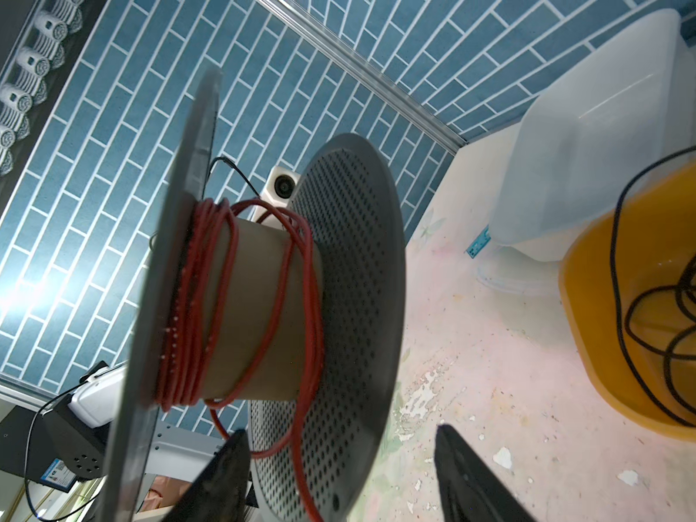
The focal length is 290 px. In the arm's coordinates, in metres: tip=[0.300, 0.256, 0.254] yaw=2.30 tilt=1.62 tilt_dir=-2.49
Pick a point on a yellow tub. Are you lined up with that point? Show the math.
Yellow tub: at (686, 209)
Going straight down, the gripper lands at: (342, 445)
Error right in the image ≈ 0.180 m
Error up in the image ≈ 0.149 m
Image right, in the arm's axes = (cos(yaw), sin(yaw)) = (cos(2.30), sin(2.30)) = (-0.666, 0.746)
Image up, in the arm's axes = (-sin(yaw), cos(yaw)) = (-0.746, -0.666)
Move = error right * image right + error up * image up = 0.180 * (-0.666, 0.746) + 0.149 * (-0.746, -0.666) = (-0.231, 0.035) m
Target = tip + move = (0.300, 0.256) + (-0.231, 0.035) = (0.069, 0.291) m
Distance to move = sqrt((-0.231)^2 + 0.035^2) = 0.234 m
Lined up (within 0.02 m)? 0.234 >= 0.02, so no
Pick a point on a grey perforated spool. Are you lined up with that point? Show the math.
Grey perforated spool: at (344, 198)
Going straight down, the gripper lands at: (342, 445)
Error right in the image ≈ 0.055 m
Error up in the image ≈ 0.063 m
Image right, in the arm's axes = (cos(yaw), sin(yaw)) = (cos(2.30), sin(2.30)) = (-0.666, 0.746)
Image up, in the arm's axes = (-sin(yaw), cos(yaw)) = (-0.746, -0.666)
Move = error right * image right + error up * image up = 0.055 * (-0.666, 0.746) + 0.063 * (-0.746, -0.666) = (-0.084, -0.001) m
Target = tip + move = (0.300, 0.256) + (-0.084, -0.001) = (0.216, 0.255) m
Distance to move = sqrt((-0.084)^2 + (-0.001)^2) = 0.084 m
Lined up (within 0.02 m)? 0.084 >= 0.02, so no
